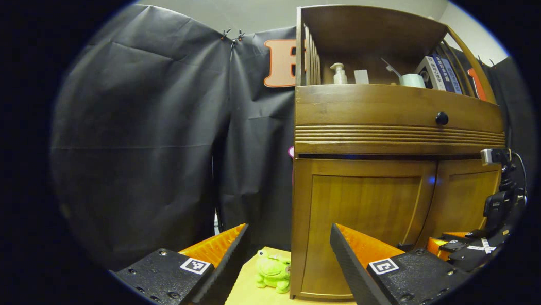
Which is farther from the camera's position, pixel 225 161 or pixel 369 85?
pixel 225 161

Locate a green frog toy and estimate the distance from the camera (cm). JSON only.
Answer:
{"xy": [272, 272], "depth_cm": 43.9}

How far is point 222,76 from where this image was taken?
68.4 cm

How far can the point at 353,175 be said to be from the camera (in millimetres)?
252

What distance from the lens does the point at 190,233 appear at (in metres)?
0.479

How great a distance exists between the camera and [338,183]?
26.5cm

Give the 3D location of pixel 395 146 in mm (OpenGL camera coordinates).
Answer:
(207, 10, -216)

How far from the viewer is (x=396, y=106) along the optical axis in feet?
0.705

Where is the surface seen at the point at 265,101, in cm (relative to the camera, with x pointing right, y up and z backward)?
(-2.9, 26.4, -73.1)

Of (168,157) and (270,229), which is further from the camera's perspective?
(270,229)

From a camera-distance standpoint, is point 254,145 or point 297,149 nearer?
point 297,149

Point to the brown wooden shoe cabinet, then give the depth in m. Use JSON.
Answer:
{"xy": [395, 118], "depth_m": 0.216}

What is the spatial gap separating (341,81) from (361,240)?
518 mm

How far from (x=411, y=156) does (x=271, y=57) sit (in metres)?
0.805

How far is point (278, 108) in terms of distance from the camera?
2.346 feet

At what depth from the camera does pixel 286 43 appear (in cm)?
69.2

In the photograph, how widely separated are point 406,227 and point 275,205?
58.4cm

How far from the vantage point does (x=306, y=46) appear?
43.1cm

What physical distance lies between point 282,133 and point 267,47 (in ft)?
1.805
